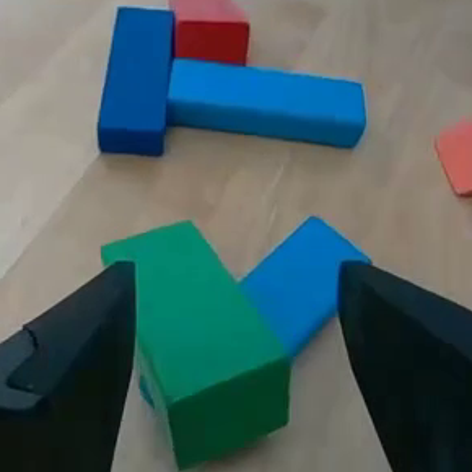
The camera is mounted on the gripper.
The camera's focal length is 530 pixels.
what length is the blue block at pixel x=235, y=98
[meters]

0.075

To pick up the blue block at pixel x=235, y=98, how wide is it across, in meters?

0.027

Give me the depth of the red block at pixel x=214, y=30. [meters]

0.210

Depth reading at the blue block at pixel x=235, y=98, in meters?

0.199

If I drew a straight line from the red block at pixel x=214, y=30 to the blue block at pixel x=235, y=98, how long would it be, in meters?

0.032

